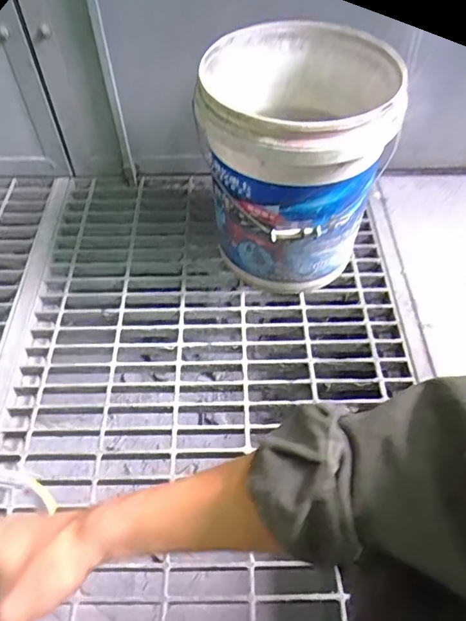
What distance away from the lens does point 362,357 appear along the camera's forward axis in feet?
2.69

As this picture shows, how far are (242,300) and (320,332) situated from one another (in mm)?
156

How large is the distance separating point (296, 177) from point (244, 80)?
1.092 feet

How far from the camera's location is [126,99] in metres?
1.15

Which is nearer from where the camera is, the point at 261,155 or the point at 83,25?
the point at 261,155

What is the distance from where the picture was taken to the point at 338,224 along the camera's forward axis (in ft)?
2.58

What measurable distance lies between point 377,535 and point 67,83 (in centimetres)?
97.2

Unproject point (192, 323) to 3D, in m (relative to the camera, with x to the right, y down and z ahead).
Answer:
(-0.074, 0.023, 0.888)

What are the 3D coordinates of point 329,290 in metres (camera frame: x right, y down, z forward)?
(0.180, -0.037, 0.908)

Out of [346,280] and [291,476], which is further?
[346,280]

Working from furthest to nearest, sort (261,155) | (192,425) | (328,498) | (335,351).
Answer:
(335,351)
(192,425)
(261,155)
(328,498)

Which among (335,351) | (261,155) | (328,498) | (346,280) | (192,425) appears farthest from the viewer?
(346,280)

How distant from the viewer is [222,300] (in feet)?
2.98

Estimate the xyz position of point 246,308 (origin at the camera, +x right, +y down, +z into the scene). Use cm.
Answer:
(2.5, -0.3, 89.2)

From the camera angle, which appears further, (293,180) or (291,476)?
(293,180)

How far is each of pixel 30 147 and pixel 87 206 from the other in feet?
0.57

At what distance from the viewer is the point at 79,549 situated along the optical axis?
318mm

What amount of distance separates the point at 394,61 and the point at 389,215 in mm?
366

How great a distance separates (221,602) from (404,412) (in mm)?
463

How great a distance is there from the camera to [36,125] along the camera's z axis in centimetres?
102.8

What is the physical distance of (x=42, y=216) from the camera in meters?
1.06

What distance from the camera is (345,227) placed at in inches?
31.72

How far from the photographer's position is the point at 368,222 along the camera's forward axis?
1022mm
